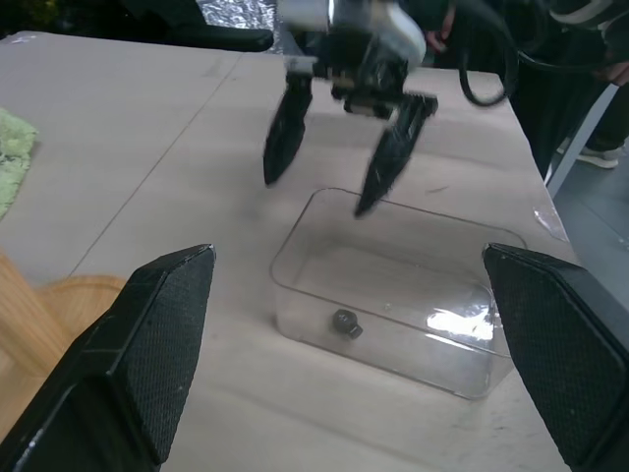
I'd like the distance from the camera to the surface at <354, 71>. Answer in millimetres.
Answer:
Roughly 233 millimetres
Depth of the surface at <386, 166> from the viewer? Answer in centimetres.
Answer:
Roughly 23.6 centimetres
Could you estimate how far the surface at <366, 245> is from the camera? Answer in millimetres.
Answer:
Roughly 318 millimetres
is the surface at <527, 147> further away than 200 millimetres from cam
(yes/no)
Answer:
Yes
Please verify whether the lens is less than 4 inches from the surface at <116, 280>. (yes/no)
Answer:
No
